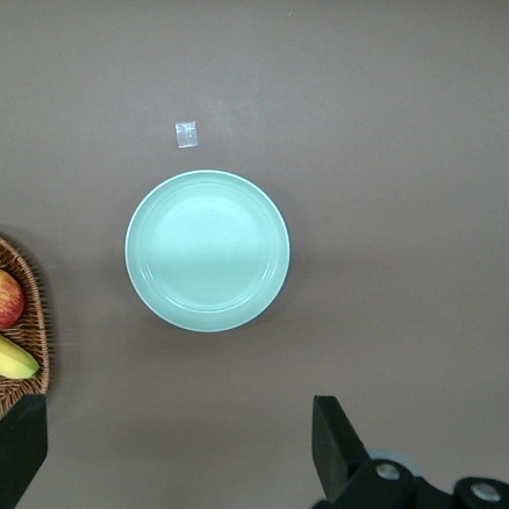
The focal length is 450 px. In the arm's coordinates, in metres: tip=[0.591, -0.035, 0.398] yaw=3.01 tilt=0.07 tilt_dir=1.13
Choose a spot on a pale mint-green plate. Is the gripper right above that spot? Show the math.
Pale mint-green plate: at (207, 238)
Spot straight below the gripper: (208, 235)
Offset right in the image ≈ -0.001 m
Offset up in the image ≈ -0.005 m
Image right, in the arm's axes = (cos(yaw), sin(yaw)) = (cos(3.01), sin(3.01)) = (-0.991, 0.131)
Image up, in the arm's axes = (-sin(yaw), cos(yaw)) = (-0.131, -0.991)
Move = offset right × image right + offset up × image up = -0.001 × (-0.991, 0.131) + (-0.005) × (-0.131, -0.991) = (0.002, 0.005) m
Goal = tip + move = (0.591, -0.035) + (0.002, 0.005) = (0.593, -0.030) m
Length of the move = √(0.002² + 0.005²) = 0.005 m
Lined up (within 0.02 m)? 0.005 < 0.02, so yes
